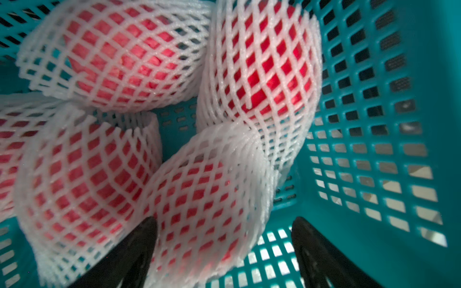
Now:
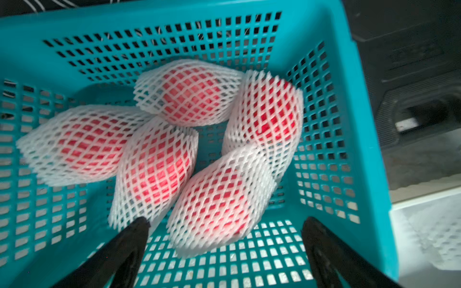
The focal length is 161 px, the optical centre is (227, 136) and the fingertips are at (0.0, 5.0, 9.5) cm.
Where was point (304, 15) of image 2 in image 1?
out of view
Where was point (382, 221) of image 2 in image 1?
out of view
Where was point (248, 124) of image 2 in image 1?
[228, 96]
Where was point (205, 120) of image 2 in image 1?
[162, 98]
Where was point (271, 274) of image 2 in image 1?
out of view
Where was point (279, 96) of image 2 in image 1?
[280, 33]
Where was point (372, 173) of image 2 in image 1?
out of view
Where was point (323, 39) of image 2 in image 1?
out of view
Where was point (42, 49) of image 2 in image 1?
out of view
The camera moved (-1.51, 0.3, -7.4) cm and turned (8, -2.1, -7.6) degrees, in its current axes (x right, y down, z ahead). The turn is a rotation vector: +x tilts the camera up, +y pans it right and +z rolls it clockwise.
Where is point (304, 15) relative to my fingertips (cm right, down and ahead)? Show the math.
In image 1: out of view, so can't triangulate
Depth ≈ 16.5 cm
Right of the camera ≈ 7.9 cm
Down from the camera ≈ -11.6 cm
From the fingertips = (right, down, depth) − fingertips = (7.9, -11.6, 16.5) − (0.0, 5.0, 9.5) = (7.9, -16.6, 7.0) cm
Between the fingers? no
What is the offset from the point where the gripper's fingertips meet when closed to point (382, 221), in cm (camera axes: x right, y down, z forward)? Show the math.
In image 1: out of view, so can't triangulate
Depth ≈ 12.7 cm
Right of the camera ≈ 12.2 cm
Down from the camera ≈ 6.3 cm
From the fingertips = (right, down, depth) − fingertips = (12.2, 6.3, 12.7) − (0.0, 5.0, 9.5) = (12.2, 1.3, 3.2) cm
Between the fingers? no
